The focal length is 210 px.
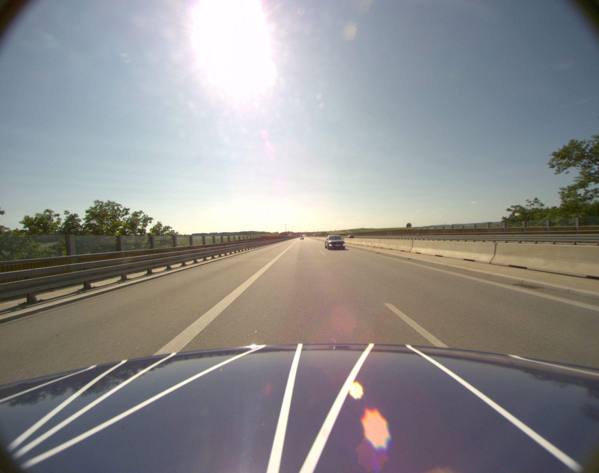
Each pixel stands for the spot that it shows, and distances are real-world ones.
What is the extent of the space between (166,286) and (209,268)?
434 centimetres

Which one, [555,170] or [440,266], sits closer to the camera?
[440,266]

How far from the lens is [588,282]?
5.33 metres

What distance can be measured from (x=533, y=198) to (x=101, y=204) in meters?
54.6

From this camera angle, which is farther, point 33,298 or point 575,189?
point 575,189

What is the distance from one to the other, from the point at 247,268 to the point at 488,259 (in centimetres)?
1074

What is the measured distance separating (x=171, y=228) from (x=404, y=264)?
70.0 feet

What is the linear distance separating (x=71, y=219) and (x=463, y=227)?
1618 inches

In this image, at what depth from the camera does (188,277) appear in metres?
9.12

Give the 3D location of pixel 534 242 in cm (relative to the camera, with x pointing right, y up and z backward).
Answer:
(2102, -36, -1895)

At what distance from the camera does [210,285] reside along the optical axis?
756 centimetres

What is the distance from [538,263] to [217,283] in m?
10.7

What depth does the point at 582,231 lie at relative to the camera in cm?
1653

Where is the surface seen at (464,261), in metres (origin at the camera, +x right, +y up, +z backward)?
(7.32, -1.00, -9.43)

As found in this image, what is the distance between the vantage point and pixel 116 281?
8.31m

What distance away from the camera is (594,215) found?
24.0m

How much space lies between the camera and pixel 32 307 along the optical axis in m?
5.15

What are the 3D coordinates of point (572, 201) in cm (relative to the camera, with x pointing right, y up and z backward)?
(2802, 386, -2165)

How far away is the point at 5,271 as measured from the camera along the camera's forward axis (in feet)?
18.3

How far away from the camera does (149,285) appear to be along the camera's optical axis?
310 inches

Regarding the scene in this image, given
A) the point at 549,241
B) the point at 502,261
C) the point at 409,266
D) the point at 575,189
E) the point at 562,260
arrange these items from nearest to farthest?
the point at 562,260 < the point at 502,261 < the point at 409,266 < the point at 549,241 < the point at 575,189

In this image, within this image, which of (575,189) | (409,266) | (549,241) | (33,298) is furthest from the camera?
(575,189)

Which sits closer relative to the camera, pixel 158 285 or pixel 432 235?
pixel 158 285
